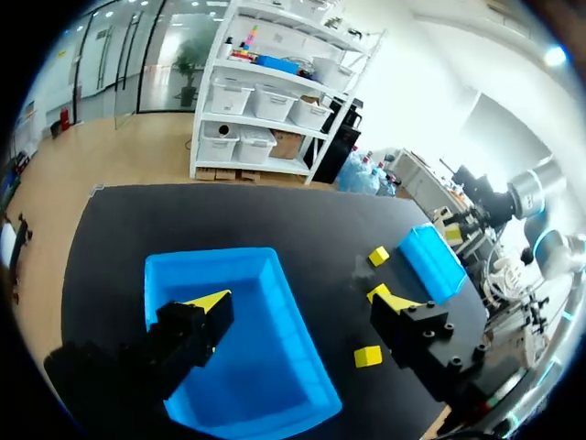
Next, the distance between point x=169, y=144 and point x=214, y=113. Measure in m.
Close to 0.898m.
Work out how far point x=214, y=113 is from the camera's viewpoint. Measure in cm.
Somewhere near 108.1cm.
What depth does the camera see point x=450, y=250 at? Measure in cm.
Its depth is about 48.1cm.
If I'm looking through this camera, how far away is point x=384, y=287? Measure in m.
Maybe 0.336m.
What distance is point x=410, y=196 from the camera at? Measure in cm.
It's 293.4cm away.
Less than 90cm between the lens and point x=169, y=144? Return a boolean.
False
